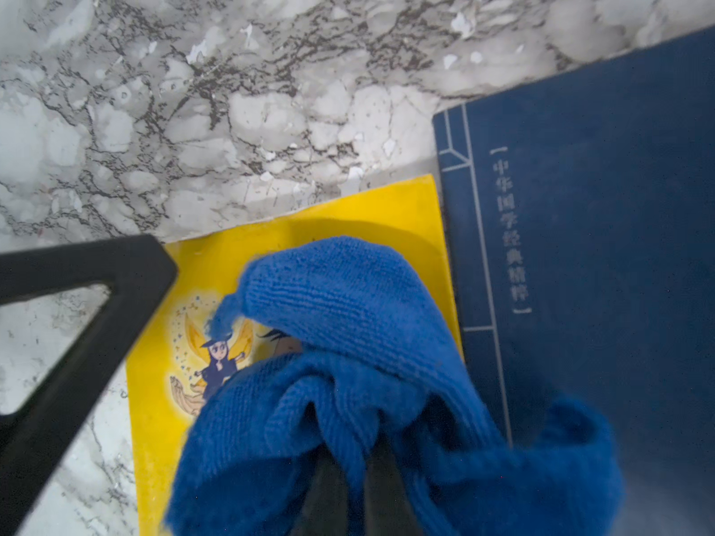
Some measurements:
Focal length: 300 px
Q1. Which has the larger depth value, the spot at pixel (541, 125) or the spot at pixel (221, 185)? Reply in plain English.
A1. Farther: the spot at pixel (221, 185)

